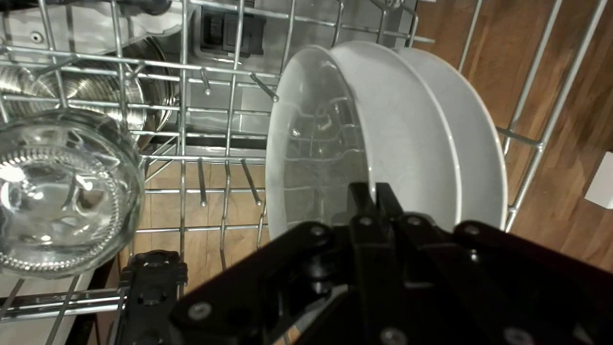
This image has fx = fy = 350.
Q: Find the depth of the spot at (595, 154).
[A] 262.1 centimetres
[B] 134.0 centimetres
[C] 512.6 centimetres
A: [B]
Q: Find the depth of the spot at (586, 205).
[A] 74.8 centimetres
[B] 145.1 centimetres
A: [B]
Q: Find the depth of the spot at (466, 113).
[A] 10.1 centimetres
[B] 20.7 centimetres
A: [B]
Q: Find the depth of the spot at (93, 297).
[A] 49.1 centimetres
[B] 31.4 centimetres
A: [B]
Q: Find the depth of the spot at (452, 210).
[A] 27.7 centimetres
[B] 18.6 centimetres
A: [B]
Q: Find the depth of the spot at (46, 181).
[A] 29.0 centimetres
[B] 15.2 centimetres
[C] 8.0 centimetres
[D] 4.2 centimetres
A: [B]
